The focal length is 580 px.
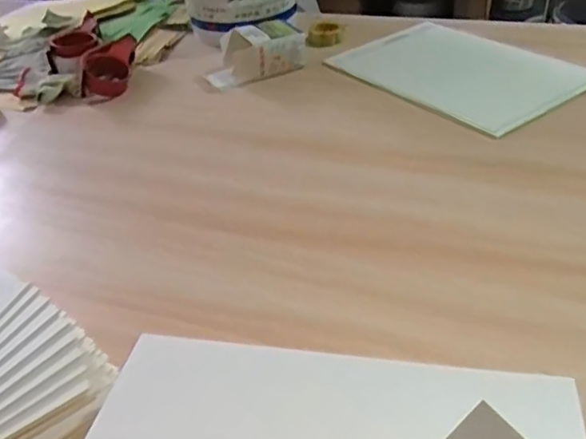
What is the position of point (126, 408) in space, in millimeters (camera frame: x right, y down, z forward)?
(-107, 122, 375)

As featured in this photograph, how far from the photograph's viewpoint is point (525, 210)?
702 millimetres

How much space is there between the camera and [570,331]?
51.0 cm

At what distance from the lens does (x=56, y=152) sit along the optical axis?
2.853ft

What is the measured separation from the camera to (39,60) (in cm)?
103.0

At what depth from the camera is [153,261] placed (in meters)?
0.66

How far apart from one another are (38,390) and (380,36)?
0.89 meters

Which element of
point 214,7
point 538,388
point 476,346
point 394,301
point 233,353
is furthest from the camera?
point 214,7

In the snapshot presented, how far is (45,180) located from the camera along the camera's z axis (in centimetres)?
79.7

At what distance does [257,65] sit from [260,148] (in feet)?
0.62

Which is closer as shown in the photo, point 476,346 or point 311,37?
point 476,346

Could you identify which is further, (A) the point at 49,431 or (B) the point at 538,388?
(A) the point at 49,431

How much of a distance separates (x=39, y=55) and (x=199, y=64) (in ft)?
0.92

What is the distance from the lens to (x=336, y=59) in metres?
1.03

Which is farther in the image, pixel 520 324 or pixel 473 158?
pixel 473 158

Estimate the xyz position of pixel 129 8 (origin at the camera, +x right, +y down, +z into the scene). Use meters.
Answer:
(-0.362, -0.469, 1.292)

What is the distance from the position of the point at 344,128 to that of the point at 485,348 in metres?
0.45

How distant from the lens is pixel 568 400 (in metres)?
0.35

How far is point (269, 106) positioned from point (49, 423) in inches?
24.17

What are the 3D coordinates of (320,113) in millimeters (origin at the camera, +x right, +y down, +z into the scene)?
(43, -164, 900)

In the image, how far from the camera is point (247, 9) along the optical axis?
3.571 ft

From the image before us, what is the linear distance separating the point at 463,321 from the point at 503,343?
0.139ft

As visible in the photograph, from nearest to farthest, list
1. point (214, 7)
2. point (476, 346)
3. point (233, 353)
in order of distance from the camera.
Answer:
point (233, 353)
point (476, 346)
point (214, 7)
